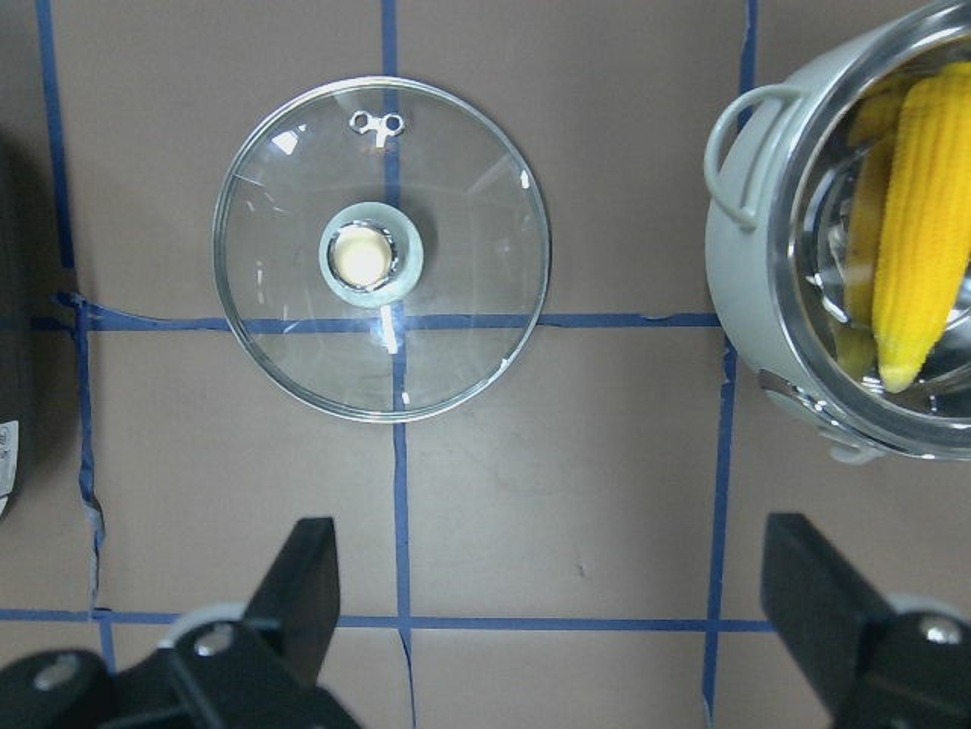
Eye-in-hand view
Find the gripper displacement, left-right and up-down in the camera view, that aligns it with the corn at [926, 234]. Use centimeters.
22.4 cm right, 5.9 cm up
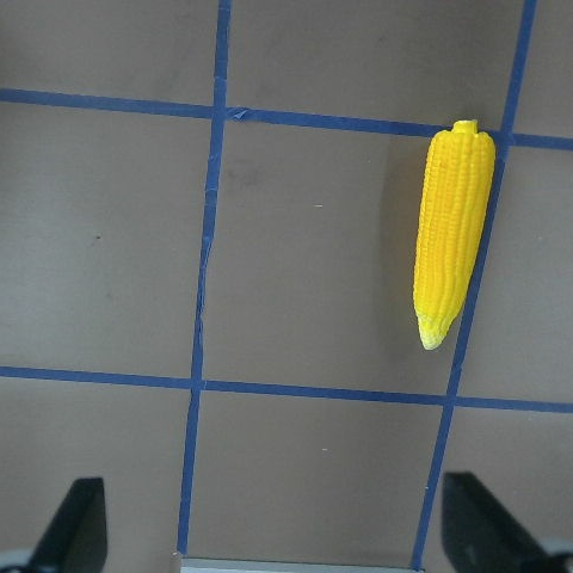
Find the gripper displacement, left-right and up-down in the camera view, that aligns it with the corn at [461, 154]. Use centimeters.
15.8 cm right, 13.0 cm up
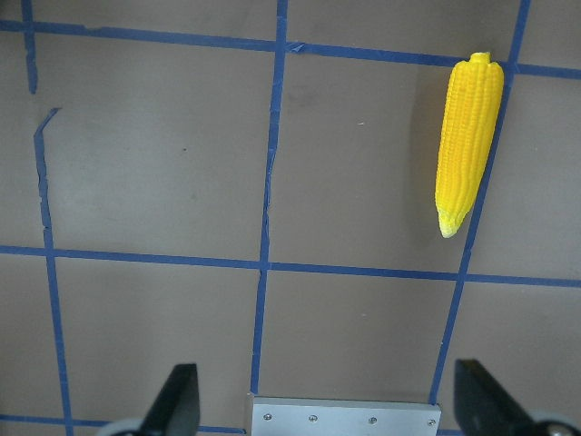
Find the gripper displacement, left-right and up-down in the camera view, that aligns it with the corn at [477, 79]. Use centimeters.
15.5 cm right, 16.2 cm up
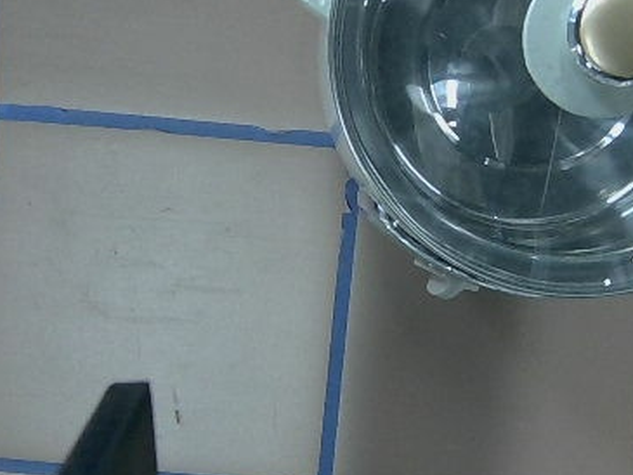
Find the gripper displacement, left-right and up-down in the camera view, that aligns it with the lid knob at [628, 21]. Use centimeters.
9.9 cm right, 7.6 cm up
